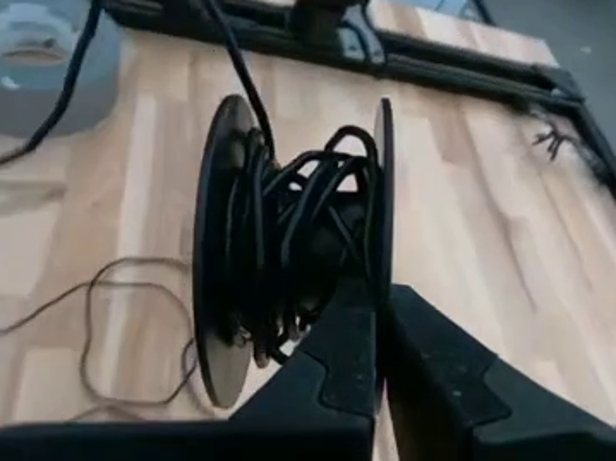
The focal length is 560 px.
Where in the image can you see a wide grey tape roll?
(24, 53)

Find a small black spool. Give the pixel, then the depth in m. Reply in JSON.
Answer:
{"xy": [289, 242], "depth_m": 0.118}

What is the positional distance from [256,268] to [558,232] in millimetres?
522

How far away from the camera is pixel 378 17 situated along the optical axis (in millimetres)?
713

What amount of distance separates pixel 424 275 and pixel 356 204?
369 mm

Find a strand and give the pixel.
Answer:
[232,41]

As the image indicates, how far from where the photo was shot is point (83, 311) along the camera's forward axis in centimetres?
36.8

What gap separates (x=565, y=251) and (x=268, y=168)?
50.3cm

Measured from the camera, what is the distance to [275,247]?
0.394ft

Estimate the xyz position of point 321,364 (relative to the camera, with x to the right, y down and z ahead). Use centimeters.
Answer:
(0.2, 1.7, 7.1)

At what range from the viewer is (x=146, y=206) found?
17.00 inches

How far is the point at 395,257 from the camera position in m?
0.477

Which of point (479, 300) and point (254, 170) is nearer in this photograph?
point (254, 170)

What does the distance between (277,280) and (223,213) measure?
0.018m

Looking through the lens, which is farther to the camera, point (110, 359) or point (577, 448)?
point (110, 359)

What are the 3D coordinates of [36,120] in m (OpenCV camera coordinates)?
(-0.206, -0.084, 0.424)

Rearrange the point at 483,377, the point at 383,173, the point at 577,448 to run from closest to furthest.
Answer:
the point at 577,448 < the point at 483,377 < the point at 383,173

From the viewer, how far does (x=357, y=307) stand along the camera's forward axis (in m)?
0.091

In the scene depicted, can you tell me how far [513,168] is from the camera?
60.6 cm

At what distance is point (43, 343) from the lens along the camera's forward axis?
1.143 ft
